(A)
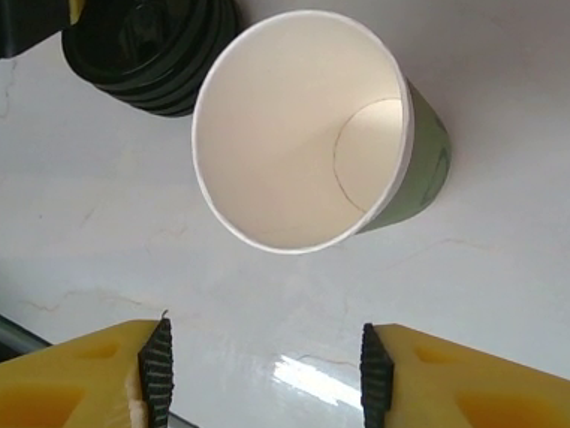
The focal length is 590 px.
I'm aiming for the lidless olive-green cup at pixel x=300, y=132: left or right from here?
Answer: right
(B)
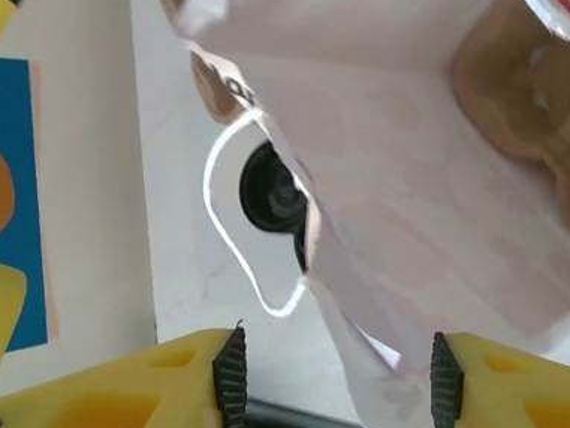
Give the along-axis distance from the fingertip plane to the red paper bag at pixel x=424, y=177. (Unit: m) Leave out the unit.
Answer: 0.220
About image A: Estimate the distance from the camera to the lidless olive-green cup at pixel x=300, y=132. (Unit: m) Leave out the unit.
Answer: 0.288
